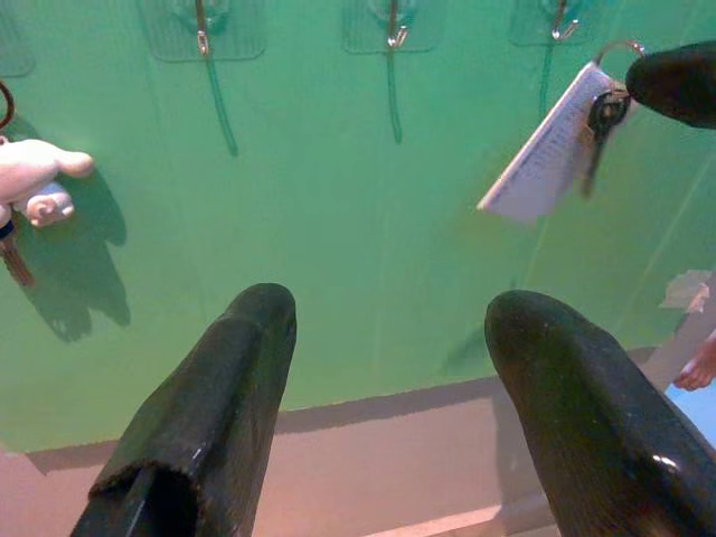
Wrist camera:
closer one (the white tag at <548, 151>, pixel <281, 383>): pixel <281, 383>
est. distance pixel <52, 271> to the white tag at <548, 151>: 11.6 inches
nearer the camera, the dark key at <603, 112> or pixel <163, 392>: pixel <163, 392>
pixel <322, 451> z distance from camera: 17.7 inches
camera distance pixel <653, 263> minus pixel <52, 271>: 5.0 inches
